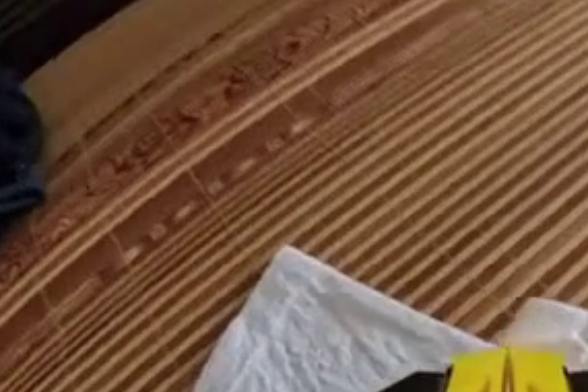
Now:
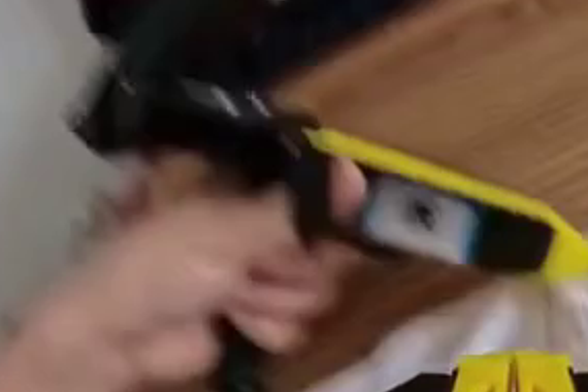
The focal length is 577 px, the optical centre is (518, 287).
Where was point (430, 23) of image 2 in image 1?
[25, 283]
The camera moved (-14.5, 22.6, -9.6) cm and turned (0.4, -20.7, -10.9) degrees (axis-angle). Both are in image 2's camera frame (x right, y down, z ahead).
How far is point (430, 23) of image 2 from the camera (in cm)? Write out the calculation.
In image 1: (25, 283)
Lens distortion: too large to triangulate
Estimated depth ≈ 59.4 cm
